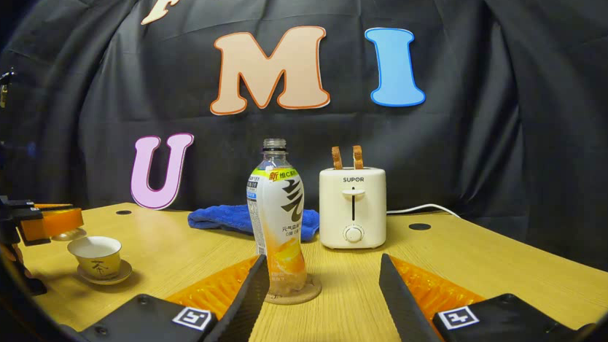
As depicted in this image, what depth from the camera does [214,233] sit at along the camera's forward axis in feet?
1.613

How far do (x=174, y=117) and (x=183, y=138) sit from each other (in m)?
0.102

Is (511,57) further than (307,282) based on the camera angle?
Yes

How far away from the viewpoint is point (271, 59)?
628mm

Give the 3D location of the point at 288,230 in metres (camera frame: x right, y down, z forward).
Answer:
(-0.017, 0.070, 0.235)

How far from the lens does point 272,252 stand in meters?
0.235

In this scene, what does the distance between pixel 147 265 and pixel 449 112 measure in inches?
32.14

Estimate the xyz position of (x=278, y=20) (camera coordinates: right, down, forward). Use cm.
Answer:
(-9.8, -55.3, 61.7)

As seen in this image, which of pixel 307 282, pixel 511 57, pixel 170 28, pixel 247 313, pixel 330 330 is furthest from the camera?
pixel 170 28

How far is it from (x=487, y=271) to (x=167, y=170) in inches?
34.26

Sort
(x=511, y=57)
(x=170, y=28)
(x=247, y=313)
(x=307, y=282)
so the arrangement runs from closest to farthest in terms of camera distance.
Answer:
(x=247, y=313)
(x=307, y=282)
(x=511, y=57)
(x=170, y=28)

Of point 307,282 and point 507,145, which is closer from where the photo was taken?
point 307,282

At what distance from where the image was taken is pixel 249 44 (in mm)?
632

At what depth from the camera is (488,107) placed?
527mm

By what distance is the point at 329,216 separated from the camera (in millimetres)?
406

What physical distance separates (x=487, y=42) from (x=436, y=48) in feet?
0.739

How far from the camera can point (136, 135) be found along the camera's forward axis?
70.6cm

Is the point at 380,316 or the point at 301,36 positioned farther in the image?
the point at 301,36

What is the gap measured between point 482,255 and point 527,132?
52.2 centimetres

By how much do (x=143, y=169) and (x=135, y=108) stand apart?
0.286m

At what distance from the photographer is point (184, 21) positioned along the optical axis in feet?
2.165

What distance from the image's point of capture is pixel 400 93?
0.582m

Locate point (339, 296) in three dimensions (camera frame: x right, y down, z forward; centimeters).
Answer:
(3.9, 17.6, 24.8)
